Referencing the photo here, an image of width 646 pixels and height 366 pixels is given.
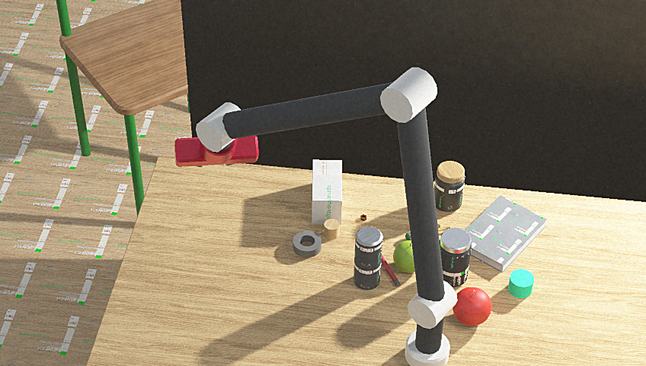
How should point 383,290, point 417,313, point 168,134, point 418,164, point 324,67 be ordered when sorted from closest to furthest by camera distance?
point 418,164
point 417,313
point 383,290
point 324,67
point 168,134

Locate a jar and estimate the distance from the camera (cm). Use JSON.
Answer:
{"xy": [449, 186], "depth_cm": 251.5}

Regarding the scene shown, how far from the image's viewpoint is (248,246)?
2493 mm

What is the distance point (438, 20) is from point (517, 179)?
522 mm

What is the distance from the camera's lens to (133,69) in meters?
3.343

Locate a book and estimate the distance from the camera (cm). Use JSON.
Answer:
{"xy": [503, 232], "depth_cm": 249.9}

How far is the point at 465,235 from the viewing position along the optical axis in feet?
7.761

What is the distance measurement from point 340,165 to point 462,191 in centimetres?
26.4

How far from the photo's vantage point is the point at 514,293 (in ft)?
7.860

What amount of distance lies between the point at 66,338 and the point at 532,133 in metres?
1.341

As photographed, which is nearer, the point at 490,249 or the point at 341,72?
the point at 490,249

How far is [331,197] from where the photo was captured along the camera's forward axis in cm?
250.3

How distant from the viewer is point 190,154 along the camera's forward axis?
7.454ft

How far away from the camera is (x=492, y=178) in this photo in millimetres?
3067

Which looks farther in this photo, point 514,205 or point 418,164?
point 514,205

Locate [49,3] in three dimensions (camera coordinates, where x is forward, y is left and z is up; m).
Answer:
(4.364, 0.986, 0.648)

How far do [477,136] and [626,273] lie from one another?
2.137ft

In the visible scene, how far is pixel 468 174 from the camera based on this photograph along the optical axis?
10.063 ft

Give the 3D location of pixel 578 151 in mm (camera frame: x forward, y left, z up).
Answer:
(2969, -628, 78)
